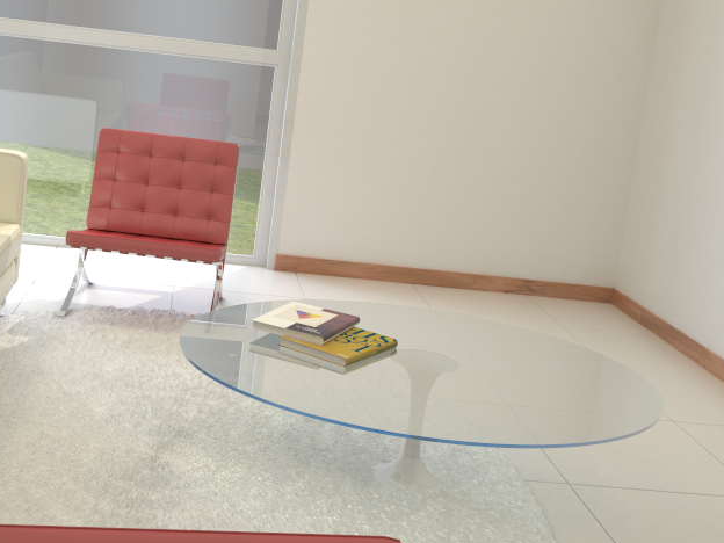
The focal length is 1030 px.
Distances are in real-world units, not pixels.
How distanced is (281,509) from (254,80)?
3299 millimetres

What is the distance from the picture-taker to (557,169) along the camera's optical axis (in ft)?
20.2

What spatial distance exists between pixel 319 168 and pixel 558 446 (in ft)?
11.1

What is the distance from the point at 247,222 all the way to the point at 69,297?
5.06ft

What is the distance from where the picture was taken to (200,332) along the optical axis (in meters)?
3.31

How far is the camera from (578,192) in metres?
6.21

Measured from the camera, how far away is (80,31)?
18.4ft

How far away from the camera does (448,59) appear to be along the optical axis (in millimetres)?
5905

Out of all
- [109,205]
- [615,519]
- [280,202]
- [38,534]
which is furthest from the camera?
[280,202]

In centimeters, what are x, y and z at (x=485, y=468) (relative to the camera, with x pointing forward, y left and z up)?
(361, -42, -66)

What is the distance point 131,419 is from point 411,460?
3.18ft

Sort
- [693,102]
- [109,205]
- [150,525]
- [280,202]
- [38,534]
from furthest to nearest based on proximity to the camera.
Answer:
1. [280,202]
2. [693,102]
3. [109,205]
4. [150,525]
5. [38,534]

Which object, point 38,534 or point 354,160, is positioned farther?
point 354,160

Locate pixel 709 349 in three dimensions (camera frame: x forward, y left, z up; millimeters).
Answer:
(5246, -1700, -375)

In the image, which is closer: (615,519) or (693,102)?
(615,519)

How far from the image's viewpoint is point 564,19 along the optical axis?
595cm

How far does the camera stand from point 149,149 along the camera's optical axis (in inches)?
195

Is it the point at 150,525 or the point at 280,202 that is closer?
the point at 150,525

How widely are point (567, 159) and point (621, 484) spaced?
9.38 feet

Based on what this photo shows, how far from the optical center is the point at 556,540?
3190 millimetres

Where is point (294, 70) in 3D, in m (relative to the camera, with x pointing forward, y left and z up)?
(5.78, 0.39, 1.15)

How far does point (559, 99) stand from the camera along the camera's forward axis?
6.06 m

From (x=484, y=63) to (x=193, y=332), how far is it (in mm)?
3239
